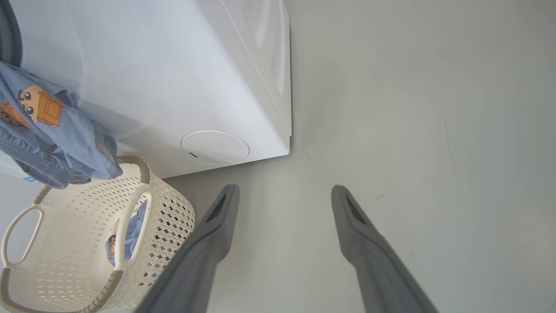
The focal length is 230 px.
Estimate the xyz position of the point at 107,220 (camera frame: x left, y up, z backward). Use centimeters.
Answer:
(36.4, -13.7, -49.5)

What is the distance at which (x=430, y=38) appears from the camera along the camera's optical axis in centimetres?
41.0

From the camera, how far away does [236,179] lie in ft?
1.42

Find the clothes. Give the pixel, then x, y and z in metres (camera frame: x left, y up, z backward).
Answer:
(36, 125), at (0.281, 0.036, -0.259)

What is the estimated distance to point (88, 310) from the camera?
23.6 cm

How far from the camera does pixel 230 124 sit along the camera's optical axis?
314 mm

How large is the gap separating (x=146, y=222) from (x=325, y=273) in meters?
0.24

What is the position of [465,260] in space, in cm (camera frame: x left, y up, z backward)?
(-21.1, -11.7, -25.7)

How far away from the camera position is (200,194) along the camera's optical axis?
0.44 m

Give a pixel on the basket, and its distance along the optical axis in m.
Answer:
[164, 230], 0.331 m

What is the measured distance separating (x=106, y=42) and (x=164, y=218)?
233mm

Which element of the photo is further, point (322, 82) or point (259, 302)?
point (322, 82)

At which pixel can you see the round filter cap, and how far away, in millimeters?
(215, 147), 364 millimeters

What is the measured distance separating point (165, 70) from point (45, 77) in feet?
0.53

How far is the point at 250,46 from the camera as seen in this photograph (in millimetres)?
283

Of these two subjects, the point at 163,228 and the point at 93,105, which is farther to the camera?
the point at 163,228

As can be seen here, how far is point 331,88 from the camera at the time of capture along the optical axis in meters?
0.44

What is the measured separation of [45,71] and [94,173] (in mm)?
132

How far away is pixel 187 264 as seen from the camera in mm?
65
